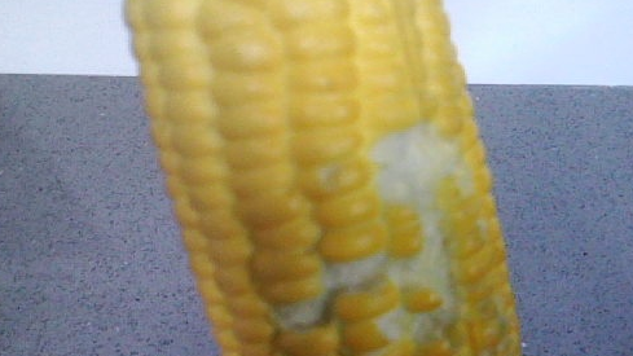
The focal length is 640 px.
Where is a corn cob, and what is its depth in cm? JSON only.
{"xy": [315, 132], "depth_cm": 7.5}
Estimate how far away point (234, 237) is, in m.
0.079
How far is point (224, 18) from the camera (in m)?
0.071
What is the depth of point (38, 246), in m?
0.473
